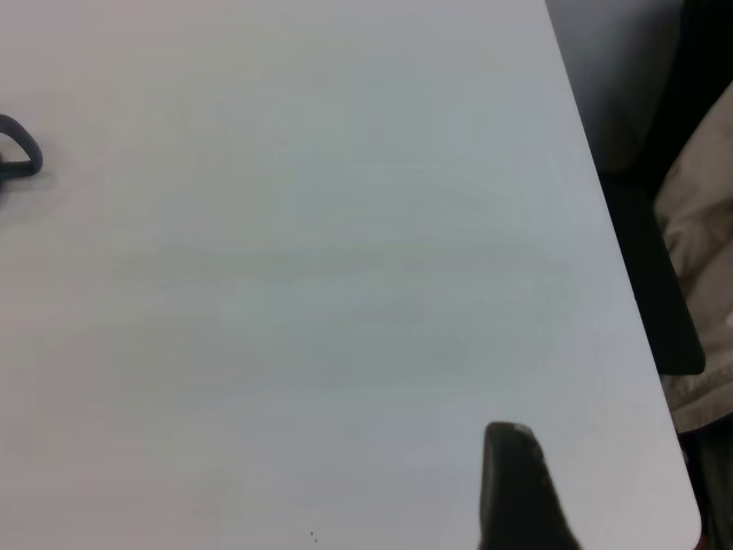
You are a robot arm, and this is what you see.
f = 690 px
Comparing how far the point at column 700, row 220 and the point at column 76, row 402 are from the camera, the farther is the point at column 700, row 220.
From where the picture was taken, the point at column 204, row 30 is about 26in away.
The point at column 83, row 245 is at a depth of 21in.
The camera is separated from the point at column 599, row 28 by 35in.
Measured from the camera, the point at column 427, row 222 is 22in away.
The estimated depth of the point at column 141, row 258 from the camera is 21in.
